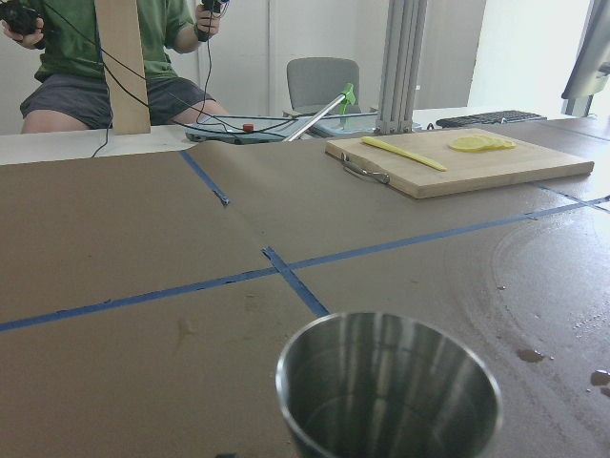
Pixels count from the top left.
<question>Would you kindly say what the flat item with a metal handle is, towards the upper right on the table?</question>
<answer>A wooden cutting board</answer>
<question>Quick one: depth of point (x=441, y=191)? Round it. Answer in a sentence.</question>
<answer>Point (x=441, y=191) sits 54 cm from the camera.</answer>
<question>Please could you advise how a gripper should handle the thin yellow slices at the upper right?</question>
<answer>Gently, without squeezing them</answer>
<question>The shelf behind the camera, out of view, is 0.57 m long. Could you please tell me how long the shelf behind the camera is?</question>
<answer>The shelf behind the camera is 0.57 m long.</answer>
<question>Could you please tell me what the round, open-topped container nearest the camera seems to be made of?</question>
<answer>Shiny metal</answer>
